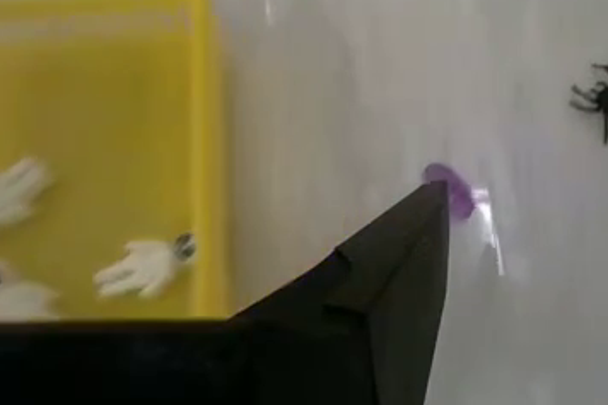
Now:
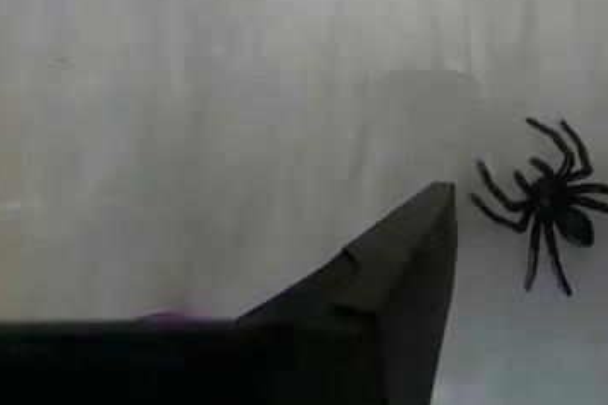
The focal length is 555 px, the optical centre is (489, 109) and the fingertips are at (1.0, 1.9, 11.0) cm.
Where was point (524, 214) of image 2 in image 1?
[598, 106]
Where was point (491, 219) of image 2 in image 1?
[581, 111]
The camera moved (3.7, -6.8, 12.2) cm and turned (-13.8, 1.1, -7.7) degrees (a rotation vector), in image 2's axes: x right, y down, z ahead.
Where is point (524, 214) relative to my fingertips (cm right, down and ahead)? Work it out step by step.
Match in image 1: (598, 106)
Lens distortion: small
Corrected for the turn = (598, 106) rotated by (13.8, -1.1, 7.7) degrees = (598, -15)
Shift in y = -15 - 214 = -229 px
Pixels from centre = -15 - 109 = -124 px
Depth = (focal length * move down - pixels from centre * move ahead) / shift = (555 * (-6.8) - (-124) * 12.2) / (-229) = (-3774 - (-1512.8)) / (-229) = -2261.2 / (-229) = 9.9 cm
Right of the camera = (x - centre x) * depth / focal length = (524 - 489) * 9.9 / 555 = 0.6 cm
Down from the camera = (y - centre y) * depth / focal length = (214 - 109) * 9.9 / 555 = 1.9 cm
From the fingertips = (right, down, depth) - fingertips = (0.6, 1.9, 9.9) - (1.0, 1.9, 11.0) = (-0.4, 0.0, -1.1) cm
Is that point where the fingertips would close? yes
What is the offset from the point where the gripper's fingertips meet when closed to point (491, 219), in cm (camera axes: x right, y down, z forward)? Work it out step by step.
Match in image 1: (581, 111)
Lens distortion: small
Corrected for the turn = (581, 111) rotated by (13.8, -1.1, 7.7) degrees = (580, -12)
Shift in y = -12 - 219 = -231 px
Pixels from centre = -12 - 109 = -121 px
Depth = (focal length * move down - pixels from centre * move ahead) / shift = (555 * (-6.8) - (-121) * 12.2) / (-231) = (-3774 - (-1476.2)) / (-231) = -2297.8 / (-231) = 9.9 cm
Right of the camera = (x - centre x) * depth / focal length = (491 - 489) * 9.9 / 555 = 0.0 cm
Down from the camera = (y - centre y) * depth / focal length = (219 - 109) * 9.9 / 555 = 2.0 cm
From the fingertips = (right, down, depth) - fingertips = (0.0, 2.0, 9.9) - (1.0, 1.9, 11.0) = (-1.0, 0.1, -1.1) cm
Is that point where the fingertips would close? yes
